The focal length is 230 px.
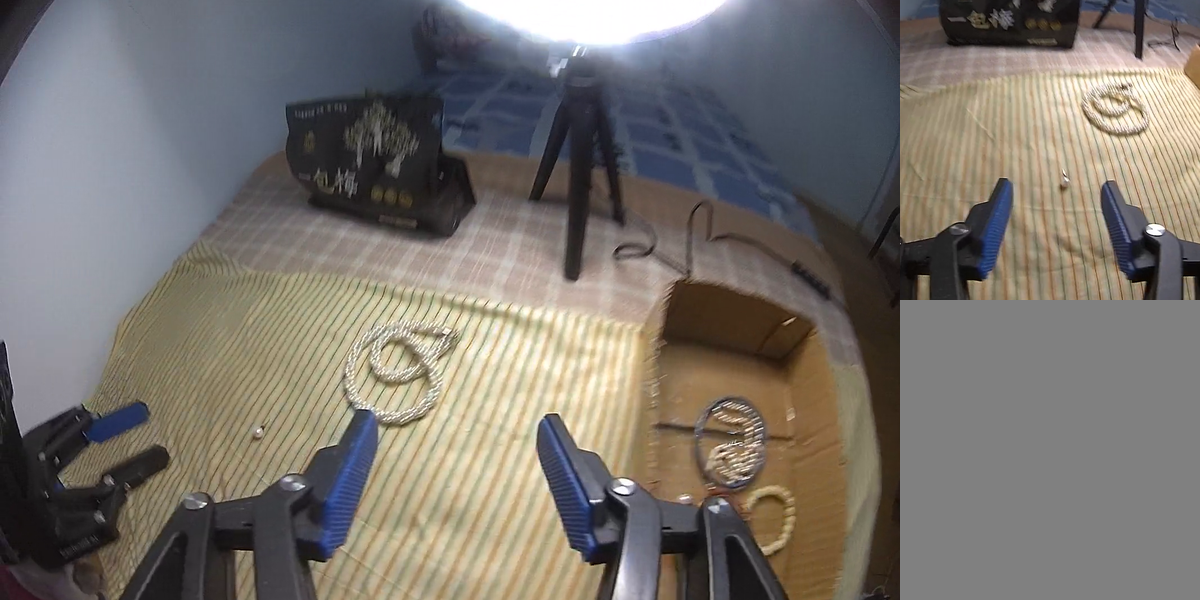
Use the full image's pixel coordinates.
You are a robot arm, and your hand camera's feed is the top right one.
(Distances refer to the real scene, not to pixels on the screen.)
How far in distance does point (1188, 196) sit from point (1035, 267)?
171 mm

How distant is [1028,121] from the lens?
0.855 feet

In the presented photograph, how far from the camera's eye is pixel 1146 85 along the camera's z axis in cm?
32.1

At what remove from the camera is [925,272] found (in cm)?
6.6

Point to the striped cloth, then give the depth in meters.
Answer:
(940, 160), 0.218 meters

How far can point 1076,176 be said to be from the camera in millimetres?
226

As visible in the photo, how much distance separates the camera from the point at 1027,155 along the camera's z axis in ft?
0.77

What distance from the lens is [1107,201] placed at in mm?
102

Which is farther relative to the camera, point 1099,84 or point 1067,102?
point 1099,84

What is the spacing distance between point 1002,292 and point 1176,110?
30.8 centimetres

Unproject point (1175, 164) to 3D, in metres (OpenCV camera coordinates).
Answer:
(0.144, 0.019, 0.239)

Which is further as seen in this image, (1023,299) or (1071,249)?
(1071,249)

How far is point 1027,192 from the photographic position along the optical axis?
0.21 metres

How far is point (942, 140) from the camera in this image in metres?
0.23

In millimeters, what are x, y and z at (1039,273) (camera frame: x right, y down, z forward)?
(-9, 100, 169)

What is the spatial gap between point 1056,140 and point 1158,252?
0.19 metres

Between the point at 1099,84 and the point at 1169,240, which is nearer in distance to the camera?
the point at 1169,240

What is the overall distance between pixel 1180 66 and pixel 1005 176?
15.15 inches
